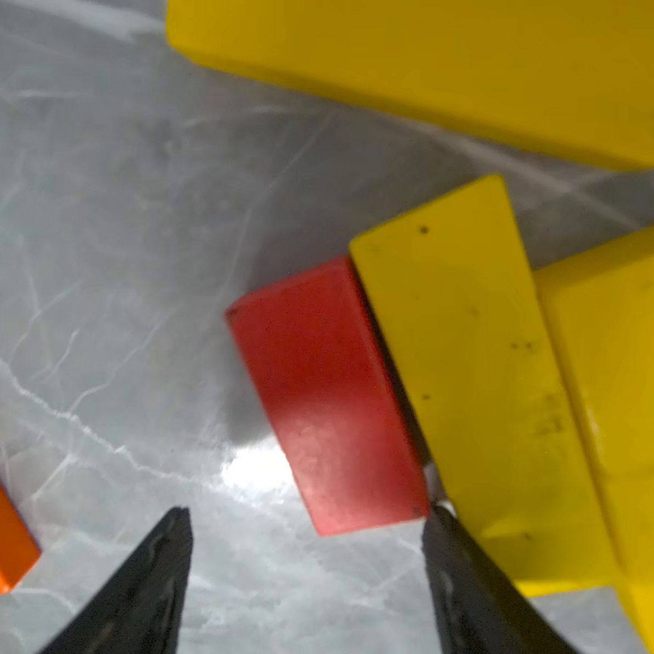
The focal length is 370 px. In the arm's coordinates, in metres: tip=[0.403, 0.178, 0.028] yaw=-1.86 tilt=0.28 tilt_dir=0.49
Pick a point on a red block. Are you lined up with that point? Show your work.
Red block: at (324, 391)
Going straight down, the gripper lands at: (304, 487)
Offset right in the image ≈ 0.007 m
Offset up in the image ≈ 0.039 m
Image right, in the arm's axes = (cos(yaw), sin(yaw)) = (cos(-1.86), sin(-1.86)) = (-0.285, -0.958)
Image up, in the arm's axes = (-sin(yaw), cos(yaw)) = (0.958, -0.285)
Move = offset right × image right + offset up × image up = 0.007 × (-0.285, -0.958) + 0.039 × (0.958, -0.285) = (0.035, -0.018) m
Target = tip + move = (0.403, 0.178) + (0.035, -0.018) = (0.438, 0.160) m
Distance to move = √(0.035² + (-0.018)²) = 0.039 m
Lined up (within 0.02 m)? 0.039 ≥ 0.02, so no
